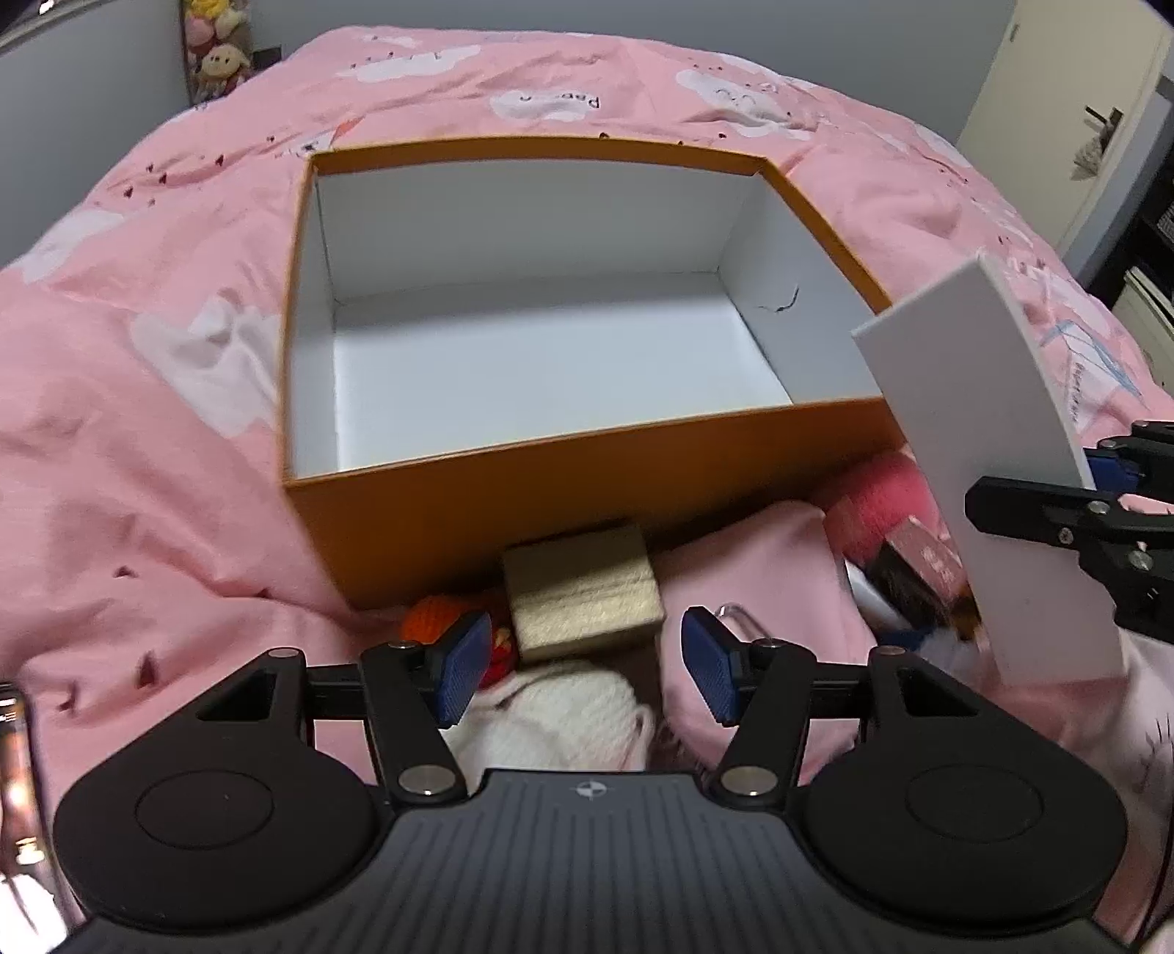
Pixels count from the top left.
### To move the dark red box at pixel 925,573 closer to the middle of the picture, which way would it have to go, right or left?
left

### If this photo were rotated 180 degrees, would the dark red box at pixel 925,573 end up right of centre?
no

